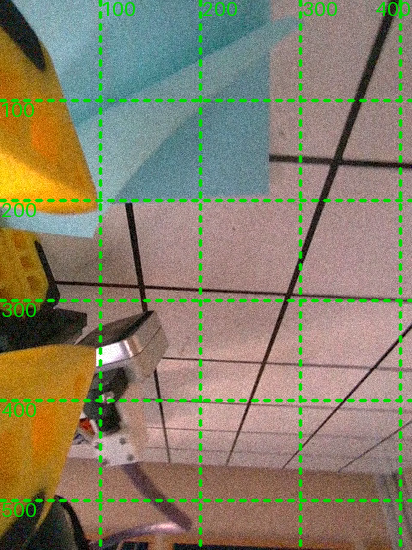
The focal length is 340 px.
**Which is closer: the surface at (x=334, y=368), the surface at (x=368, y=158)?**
The surface at (x=368, y=158) is in front.

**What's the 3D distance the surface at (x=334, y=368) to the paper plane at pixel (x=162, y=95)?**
I'd say 27.1 cm.

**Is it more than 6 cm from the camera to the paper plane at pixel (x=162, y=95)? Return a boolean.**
True

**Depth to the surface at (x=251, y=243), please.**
About 19.7 cm from the camera.

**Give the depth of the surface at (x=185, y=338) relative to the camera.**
Approximately 27.8 cm.

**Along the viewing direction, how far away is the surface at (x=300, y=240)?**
Somewhere near 19.3 cm.

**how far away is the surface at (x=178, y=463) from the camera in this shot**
Somewhere near 64.6 cm.

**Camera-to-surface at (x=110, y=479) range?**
It's about 63.1 cm away.

